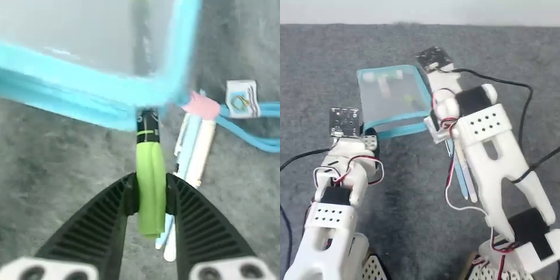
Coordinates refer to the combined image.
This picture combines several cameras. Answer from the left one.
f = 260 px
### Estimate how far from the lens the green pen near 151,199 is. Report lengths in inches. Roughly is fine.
5in or so.

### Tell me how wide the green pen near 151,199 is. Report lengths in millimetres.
roughly 15mm

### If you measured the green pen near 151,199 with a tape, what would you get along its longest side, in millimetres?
64mm.

